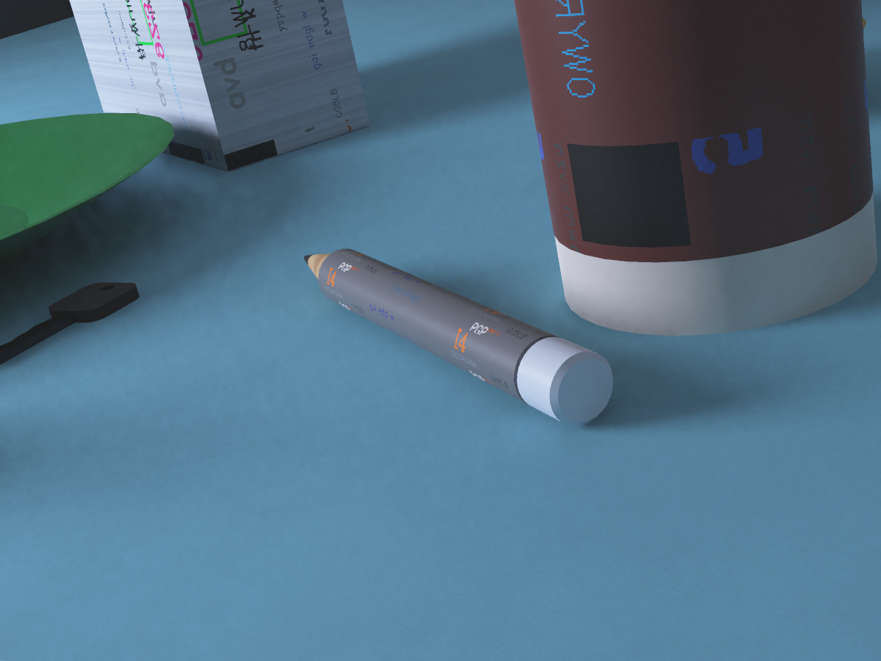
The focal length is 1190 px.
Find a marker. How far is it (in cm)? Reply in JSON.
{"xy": [470, 336], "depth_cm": 21.6}
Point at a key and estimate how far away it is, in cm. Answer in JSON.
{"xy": [73, 311], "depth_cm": 30.5}
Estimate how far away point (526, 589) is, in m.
0.16
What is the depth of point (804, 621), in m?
0.14
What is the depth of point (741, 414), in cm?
19.2
